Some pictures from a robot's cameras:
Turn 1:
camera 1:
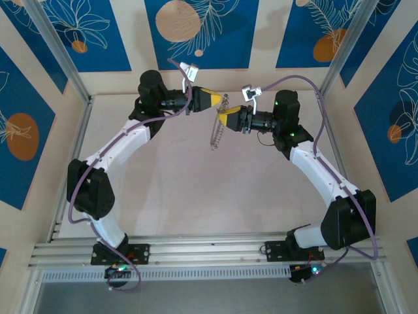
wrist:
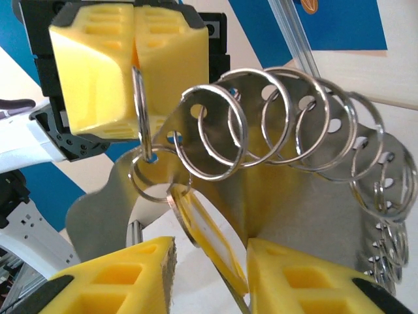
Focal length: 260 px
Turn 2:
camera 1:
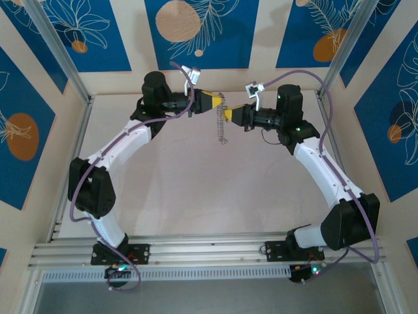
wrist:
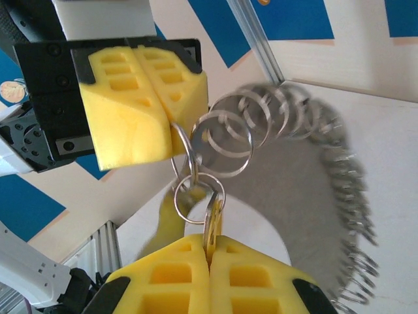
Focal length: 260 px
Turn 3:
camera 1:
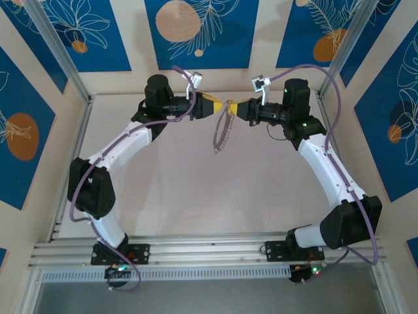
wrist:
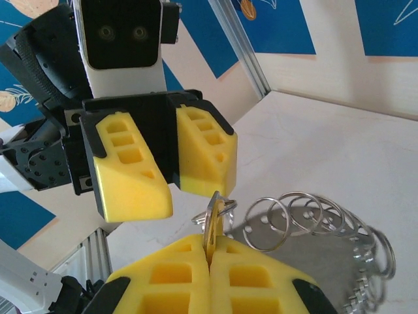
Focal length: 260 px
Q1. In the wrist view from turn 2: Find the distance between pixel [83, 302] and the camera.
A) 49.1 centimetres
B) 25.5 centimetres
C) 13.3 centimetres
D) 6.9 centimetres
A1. A

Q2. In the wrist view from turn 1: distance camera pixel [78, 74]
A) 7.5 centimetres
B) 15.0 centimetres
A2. A

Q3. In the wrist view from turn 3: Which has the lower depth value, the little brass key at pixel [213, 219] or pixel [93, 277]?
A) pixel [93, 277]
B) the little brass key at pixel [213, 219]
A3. B

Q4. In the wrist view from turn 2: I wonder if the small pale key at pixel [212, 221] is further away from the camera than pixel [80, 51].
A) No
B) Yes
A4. A

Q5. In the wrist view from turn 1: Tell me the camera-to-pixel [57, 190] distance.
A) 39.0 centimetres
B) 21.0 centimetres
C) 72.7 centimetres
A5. C

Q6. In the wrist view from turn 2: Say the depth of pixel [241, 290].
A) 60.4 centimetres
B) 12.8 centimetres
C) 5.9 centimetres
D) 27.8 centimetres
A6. C

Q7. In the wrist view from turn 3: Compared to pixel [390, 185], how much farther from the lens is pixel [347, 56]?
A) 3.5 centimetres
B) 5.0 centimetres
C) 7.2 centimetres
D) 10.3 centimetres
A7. D

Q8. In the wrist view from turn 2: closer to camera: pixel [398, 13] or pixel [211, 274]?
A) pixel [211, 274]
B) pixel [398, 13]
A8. A

